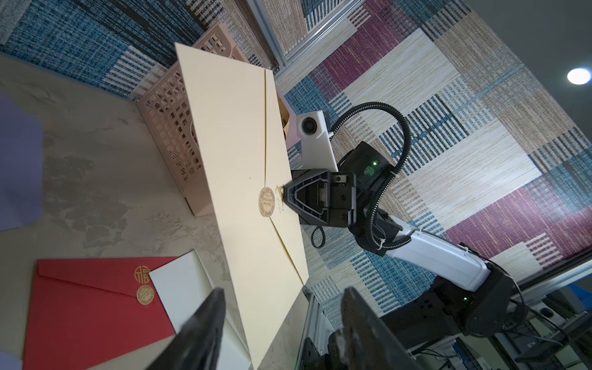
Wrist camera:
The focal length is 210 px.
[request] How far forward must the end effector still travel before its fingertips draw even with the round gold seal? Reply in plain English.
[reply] The fingertips would draw even with the round gold seal after a forward move of 10.1 cm.
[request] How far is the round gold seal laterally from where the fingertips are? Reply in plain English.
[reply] The left/right gap between the gripper fingers and the round gold seal measures 1.7 cm to the left.
